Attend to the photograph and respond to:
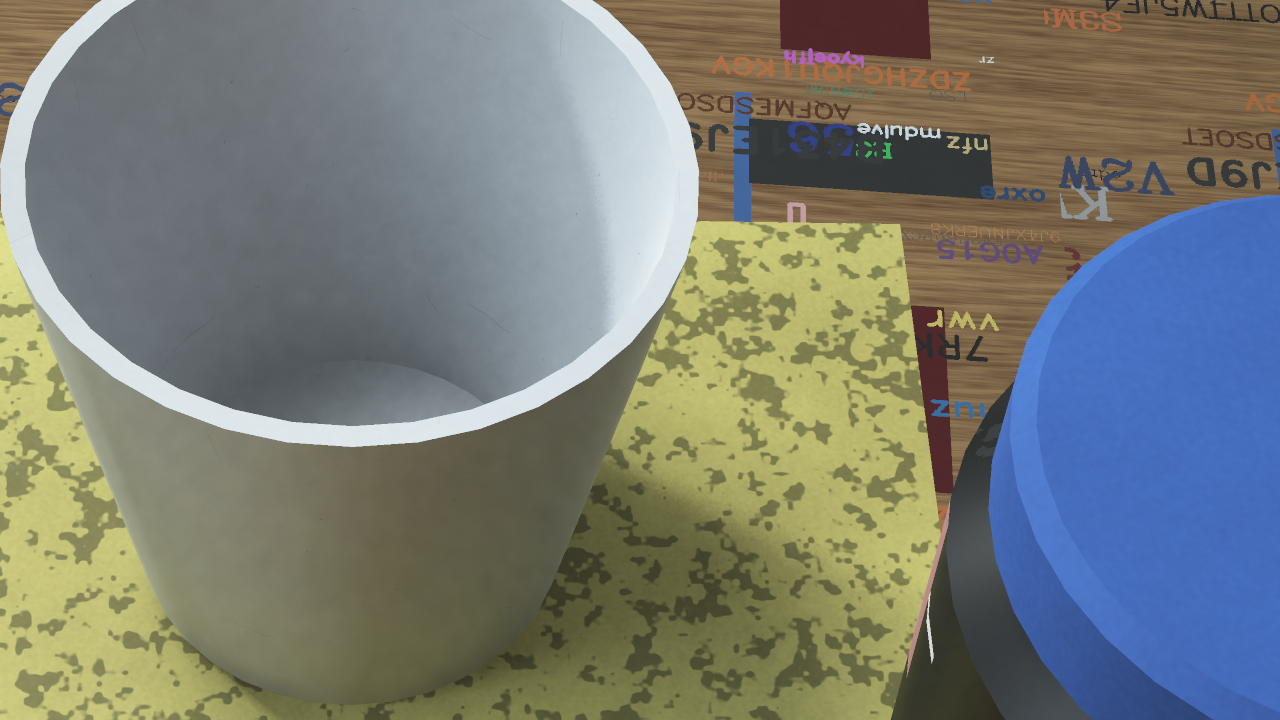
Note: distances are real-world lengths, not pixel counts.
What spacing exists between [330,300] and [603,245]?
2.11 inches

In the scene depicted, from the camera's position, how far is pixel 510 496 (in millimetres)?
372

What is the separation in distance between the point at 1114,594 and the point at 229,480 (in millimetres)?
141

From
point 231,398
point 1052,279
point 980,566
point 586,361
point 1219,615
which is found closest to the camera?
point 1219,615

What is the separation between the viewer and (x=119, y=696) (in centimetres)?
41.4

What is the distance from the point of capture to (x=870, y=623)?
431 mm

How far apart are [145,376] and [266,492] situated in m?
0.02

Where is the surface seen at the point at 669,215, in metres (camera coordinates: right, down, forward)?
(0.004, -0.018, 0.375)

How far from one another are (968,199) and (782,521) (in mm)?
1006

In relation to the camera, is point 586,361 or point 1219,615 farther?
point 586,361

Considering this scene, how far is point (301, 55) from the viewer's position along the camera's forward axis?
40.9 centimetres

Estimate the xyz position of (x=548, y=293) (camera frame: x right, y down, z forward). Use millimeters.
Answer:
(-13, -9, 422)

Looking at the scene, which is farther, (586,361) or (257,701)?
(257,701)

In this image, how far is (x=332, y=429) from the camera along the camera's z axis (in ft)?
1.14

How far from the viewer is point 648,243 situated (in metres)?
0.39

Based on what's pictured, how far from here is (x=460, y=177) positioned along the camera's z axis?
0.42 metres

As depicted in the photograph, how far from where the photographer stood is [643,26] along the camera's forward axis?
4.879 ft
